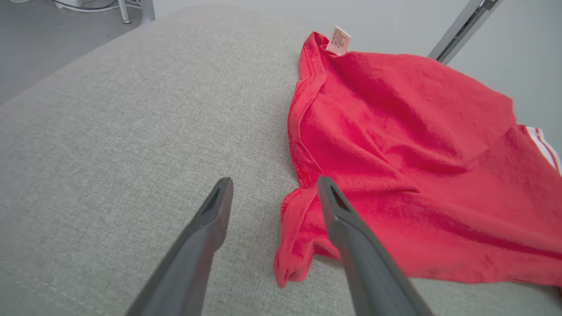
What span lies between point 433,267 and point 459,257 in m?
0.025

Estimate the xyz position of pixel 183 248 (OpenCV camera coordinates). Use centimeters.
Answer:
(-3.0, 3.0, 6.7)

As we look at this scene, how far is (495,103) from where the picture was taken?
0.697 feet

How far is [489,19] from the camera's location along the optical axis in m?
0.518

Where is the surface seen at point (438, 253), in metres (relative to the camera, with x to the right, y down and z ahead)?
(0.116, 0.073, 0.153)

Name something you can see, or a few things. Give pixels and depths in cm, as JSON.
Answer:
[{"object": "small label", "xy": [339, 41], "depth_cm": 25.4}]

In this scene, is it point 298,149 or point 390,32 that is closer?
point 298,149

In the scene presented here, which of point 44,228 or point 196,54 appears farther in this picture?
point 196,54

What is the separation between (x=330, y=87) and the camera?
0.797 ft

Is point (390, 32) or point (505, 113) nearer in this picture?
point (505, 113)

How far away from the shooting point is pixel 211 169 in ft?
0.544

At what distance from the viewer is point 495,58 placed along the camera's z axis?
57.1cm

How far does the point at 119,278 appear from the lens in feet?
0.391

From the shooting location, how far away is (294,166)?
0.174m

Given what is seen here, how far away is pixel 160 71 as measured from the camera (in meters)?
0.224

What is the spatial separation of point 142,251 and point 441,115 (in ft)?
0.900

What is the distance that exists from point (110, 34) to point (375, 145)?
122.3 centimetres

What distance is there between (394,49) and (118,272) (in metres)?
0.772
